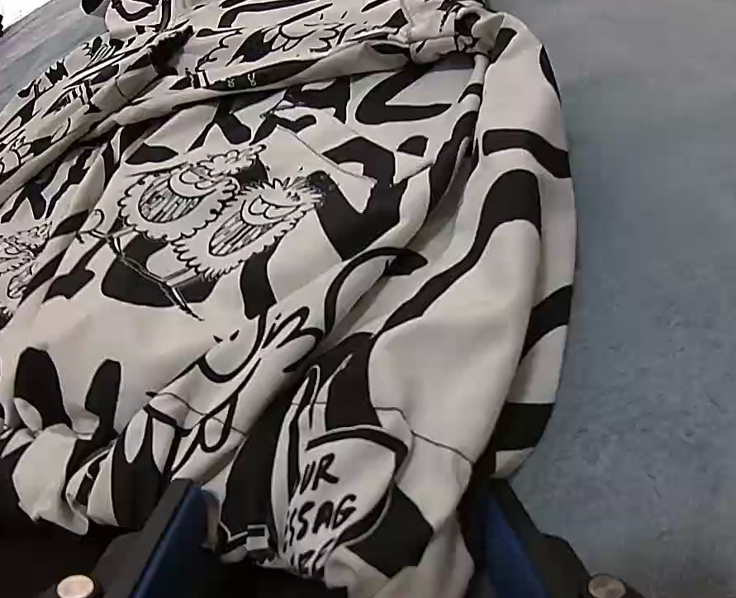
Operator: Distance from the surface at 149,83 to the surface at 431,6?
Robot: I get 0.211 metres.
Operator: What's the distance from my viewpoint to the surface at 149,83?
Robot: Around 0.335 metres.
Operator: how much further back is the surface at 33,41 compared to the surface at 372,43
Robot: Around 0.473 metres deeper.
